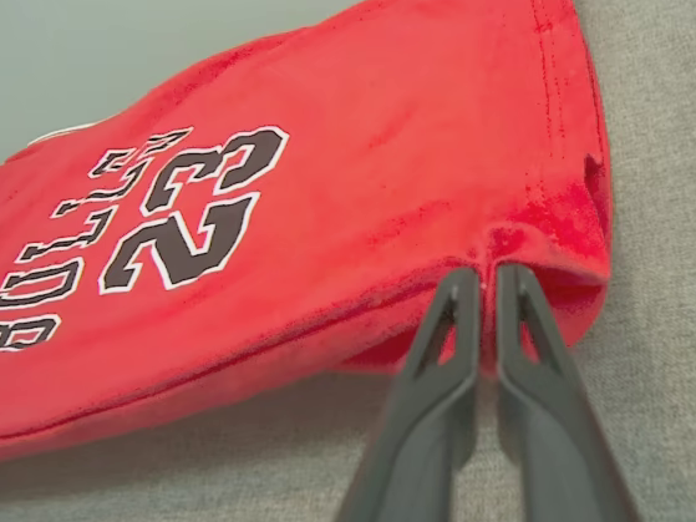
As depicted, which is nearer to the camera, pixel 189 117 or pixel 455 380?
pixel 455 380

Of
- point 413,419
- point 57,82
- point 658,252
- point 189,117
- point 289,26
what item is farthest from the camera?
point 57,82

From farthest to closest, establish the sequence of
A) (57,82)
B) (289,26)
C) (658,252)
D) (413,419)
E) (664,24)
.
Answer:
1. (57,82)
2. (289,26)
3. (664,24)
4. (658,252)
5. (413,419)

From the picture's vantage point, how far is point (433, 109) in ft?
0.742

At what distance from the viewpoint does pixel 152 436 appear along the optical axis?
20.9 cm

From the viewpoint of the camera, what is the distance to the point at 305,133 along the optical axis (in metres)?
0.266

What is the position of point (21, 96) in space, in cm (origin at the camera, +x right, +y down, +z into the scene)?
(-39.7, -20.4, 82.2)

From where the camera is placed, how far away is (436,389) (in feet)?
0.252

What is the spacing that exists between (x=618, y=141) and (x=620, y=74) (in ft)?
0.112

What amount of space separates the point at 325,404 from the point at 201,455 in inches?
1.71

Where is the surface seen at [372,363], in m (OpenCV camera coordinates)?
(0.007, 0.027, 0.163)

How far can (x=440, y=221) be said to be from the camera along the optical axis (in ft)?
0.584

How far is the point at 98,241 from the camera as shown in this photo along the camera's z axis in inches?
11.74

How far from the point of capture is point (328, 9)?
64.7 cm

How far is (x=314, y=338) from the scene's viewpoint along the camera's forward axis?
16.4cm

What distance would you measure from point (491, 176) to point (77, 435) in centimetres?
14.8

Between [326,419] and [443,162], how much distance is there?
0.089 metres

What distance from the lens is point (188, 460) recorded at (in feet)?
0.642

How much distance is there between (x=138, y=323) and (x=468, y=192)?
12.8 centimetres

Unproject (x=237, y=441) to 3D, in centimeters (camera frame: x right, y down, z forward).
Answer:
(-3.1, 5.3, 18.9)

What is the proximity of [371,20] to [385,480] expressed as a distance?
28.1 cm

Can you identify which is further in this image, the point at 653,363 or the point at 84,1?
the point at 84,1

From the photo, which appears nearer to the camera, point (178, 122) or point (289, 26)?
point (178, 122)
